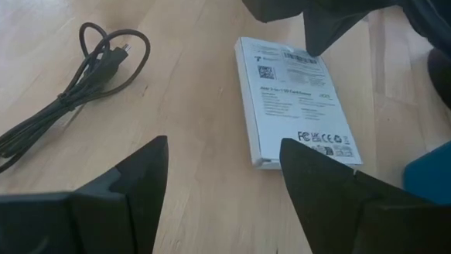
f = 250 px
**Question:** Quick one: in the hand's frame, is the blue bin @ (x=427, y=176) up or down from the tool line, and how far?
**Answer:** It's 5.2 cm down in the gripper's frame.

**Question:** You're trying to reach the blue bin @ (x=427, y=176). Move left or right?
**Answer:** From what I can see, right.

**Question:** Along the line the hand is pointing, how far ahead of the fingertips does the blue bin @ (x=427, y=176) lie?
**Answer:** It's 5.9 cm.

